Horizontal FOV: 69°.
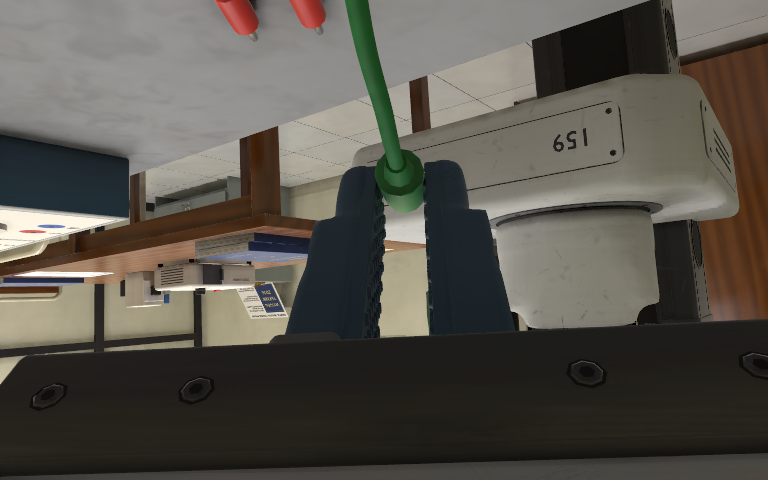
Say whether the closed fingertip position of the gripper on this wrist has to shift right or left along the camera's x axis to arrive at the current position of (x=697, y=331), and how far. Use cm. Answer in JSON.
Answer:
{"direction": "right", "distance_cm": 3.6}

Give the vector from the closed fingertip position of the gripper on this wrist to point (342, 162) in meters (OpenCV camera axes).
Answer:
(-0.276, -0.491, 3.452)

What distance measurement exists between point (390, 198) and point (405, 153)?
1.3cm

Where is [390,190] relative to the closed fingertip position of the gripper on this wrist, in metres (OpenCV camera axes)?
(-0.004, 0.001, -0.020)

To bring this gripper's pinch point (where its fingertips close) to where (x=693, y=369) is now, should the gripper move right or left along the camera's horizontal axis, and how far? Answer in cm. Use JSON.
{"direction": "right", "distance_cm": 3.2}

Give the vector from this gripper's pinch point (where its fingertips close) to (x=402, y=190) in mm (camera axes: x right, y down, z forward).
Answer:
(-1, 1, -20)

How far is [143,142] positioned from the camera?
17.60 inches

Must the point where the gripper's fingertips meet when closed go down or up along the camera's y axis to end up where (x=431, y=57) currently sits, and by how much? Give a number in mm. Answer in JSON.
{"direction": "up", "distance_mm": 92}

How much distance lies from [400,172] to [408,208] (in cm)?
3.2

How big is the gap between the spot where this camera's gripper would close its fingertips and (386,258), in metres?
3.514

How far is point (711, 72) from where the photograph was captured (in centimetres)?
217.1

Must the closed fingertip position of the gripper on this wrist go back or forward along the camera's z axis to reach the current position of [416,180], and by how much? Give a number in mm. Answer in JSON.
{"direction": "back", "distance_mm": 20}

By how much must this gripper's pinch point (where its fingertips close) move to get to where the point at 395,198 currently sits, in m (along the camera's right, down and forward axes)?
(-0.003, 0.003, -0.016)

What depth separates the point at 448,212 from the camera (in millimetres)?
130

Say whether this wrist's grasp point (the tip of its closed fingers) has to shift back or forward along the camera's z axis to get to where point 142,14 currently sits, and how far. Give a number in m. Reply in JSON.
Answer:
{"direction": "forward", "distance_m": 0.096}

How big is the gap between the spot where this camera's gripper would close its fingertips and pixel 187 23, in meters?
0.173

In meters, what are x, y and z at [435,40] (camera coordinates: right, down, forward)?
(0.028, -0.108, 0.301)

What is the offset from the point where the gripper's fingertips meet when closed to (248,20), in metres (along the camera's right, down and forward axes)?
(-0.067, -0.085, 0.087)

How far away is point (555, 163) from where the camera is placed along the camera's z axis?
0.446 metres
